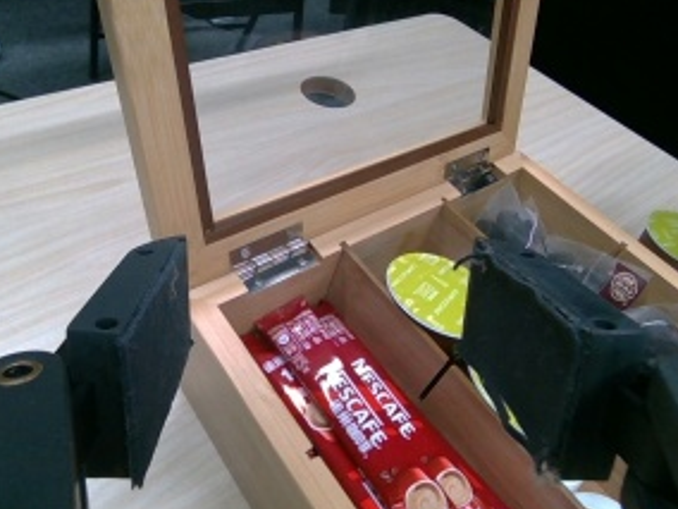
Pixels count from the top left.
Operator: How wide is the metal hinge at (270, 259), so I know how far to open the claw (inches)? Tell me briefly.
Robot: Around 0.8 in across.
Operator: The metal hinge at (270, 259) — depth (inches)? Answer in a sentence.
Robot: The camera is 9.0 in from the metal hinge at (270, 259).
